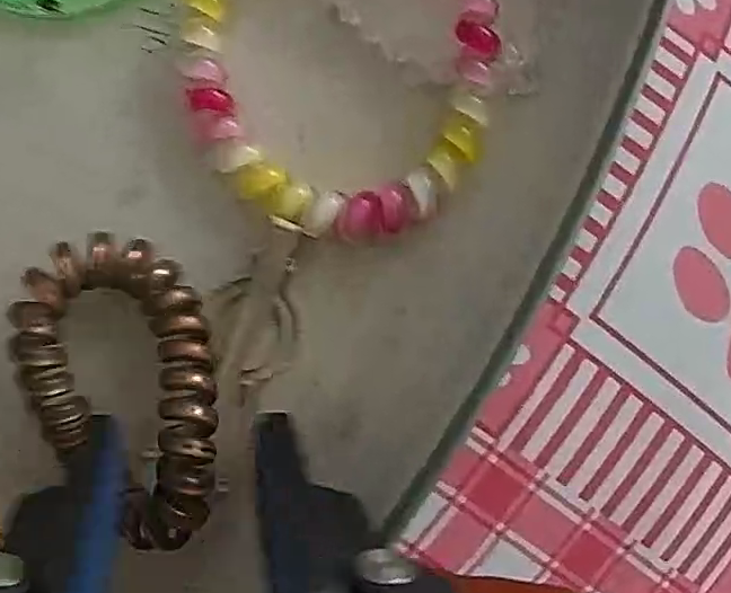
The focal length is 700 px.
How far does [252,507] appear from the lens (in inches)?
5.37

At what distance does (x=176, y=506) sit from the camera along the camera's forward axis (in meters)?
0.120

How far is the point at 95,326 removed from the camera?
13.4cm

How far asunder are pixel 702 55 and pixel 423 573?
122mm

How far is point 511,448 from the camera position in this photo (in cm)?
13.9

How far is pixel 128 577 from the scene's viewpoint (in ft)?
0.452

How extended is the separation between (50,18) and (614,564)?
0.172 meters

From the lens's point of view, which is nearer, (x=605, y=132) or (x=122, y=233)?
(x=605, y=132)

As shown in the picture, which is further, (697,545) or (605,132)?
(697,545)

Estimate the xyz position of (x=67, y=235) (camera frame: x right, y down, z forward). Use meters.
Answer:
(-0.061, -0.013, 0.134)

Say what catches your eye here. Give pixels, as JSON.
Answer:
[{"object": "white-lined tray", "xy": [563, 217]}, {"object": "bronze spiral hair tie", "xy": [123, 374]}]

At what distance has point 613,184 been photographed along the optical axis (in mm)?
137

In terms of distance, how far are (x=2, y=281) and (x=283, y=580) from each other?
3.70 inches

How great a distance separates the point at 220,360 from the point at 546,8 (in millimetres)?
97

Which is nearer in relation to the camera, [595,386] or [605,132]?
[605,132]

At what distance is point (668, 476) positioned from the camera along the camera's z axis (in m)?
0.138

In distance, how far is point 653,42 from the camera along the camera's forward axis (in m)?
0.101

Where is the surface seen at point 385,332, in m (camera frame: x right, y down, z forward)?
(0.004, 0.007, 0.134)
